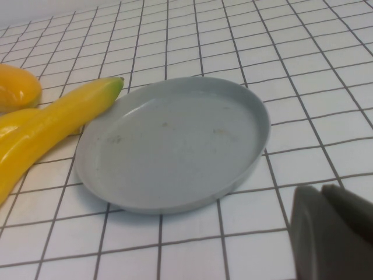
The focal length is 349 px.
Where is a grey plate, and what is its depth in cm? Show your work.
Pixel: (175, 146)
Opposite edges: (75, 168), (270, 124)
Span in the image = √((270 - 75)² + (168 - 124)²) = 200 px
Real span ≈ 17.9 cm
Distance from the camera = focal length × real span / span in the image = 349 × 17.9 / 200 = 31.2 cm
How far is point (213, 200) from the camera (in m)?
0.28
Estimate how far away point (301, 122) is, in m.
0.33
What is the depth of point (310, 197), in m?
0.11
